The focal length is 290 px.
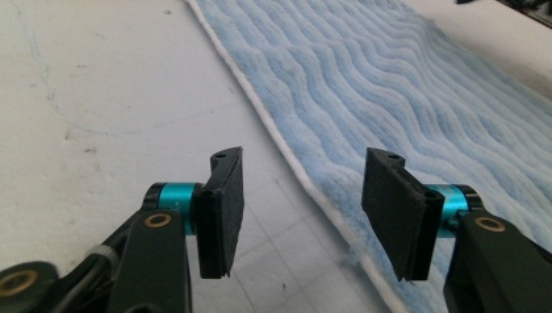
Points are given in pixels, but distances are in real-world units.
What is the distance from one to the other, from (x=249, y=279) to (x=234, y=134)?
0.251 ft

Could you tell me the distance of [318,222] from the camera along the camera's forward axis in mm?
133

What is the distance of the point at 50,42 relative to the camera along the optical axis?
0.173 metres

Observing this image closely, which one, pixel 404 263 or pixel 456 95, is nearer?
pixel 404 263

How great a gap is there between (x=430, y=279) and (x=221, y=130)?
11.9 cm

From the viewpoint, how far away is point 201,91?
174 millimetres

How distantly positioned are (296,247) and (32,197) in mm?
109

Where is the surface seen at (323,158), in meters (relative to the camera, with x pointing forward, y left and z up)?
(0.160, -0.027, -0.001)

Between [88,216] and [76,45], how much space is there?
12.4cm

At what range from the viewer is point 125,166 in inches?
5.16

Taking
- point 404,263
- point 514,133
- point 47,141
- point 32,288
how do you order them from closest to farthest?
1. point 32,288
2. point 404,263
3. point 47,141
4. point 514,133

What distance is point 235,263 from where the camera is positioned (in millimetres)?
114

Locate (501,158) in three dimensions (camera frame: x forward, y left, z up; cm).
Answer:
(19.4, -15.4, -0.1)

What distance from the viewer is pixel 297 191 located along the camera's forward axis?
0.142m

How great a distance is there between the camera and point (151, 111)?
0.510 feet

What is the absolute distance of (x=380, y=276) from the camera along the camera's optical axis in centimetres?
12.3

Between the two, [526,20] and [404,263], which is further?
[526,20]

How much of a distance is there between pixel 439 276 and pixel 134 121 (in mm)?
157

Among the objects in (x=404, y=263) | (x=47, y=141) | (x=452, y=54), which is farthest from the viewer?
(x=452, y=54)

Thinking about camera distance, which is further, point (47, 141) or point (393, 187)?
point (47, 141)

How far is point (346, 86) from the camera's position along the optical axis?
0.690 feet

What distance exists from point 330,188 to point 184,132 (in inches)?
3.22

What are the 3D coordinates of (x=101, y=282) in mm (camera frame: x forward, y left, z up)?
(59, 36, -26)
